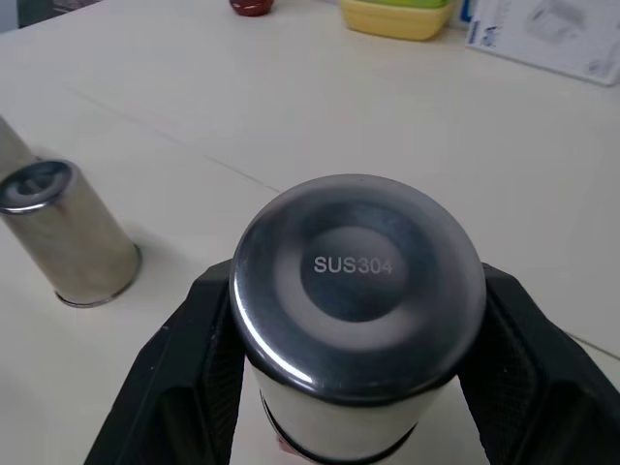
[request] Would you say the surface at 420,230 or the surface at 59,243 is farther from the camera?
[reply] surface at 59,243
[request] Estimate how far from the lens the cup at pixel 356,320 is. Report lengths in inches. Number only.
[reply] 2.5
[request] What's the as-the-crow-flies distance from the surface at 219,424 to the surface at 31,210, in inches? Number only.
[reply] 6.8
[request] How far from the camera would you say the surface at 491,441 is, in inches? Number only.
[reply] 2.7
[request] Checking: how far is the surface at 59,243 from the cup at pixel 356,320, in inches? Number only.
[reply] 7.7
